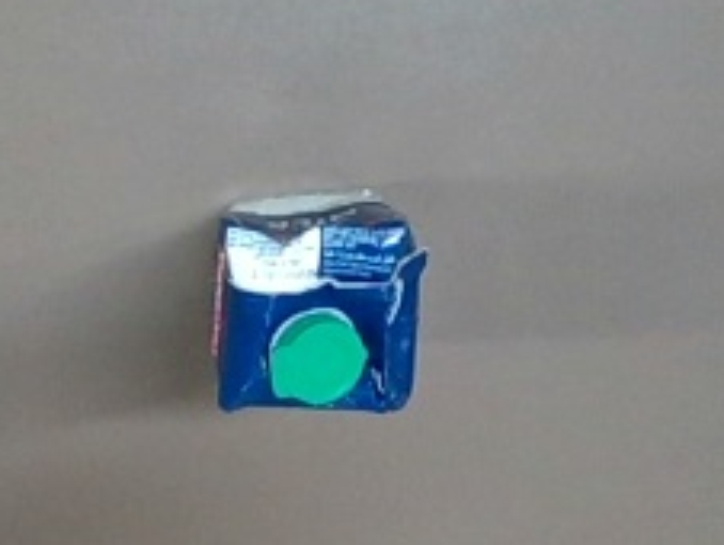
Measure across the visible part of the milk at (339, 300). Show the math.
Actual size ≈ 7.2 cm
Endpoints: (220, 297), (418, 303)
Apparent size = √((418 - 220)² + (303 - 297)²) = 198 px
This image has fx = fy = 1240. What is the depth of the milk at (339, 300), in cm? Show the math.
Depth = focal length · actual size / apparent size = 1240 · 7.2 / 198 = 45.1 cm
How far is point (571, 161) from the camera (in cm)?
60.5
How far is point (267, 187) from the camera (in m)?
0.613
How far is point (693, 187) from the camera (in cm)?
60.5
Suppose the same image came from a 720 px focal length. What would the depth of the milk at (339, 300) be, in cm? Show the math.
Depth = focal length · actual size / apparent size = 720 · 7.2 / 198 = 26.2 cm
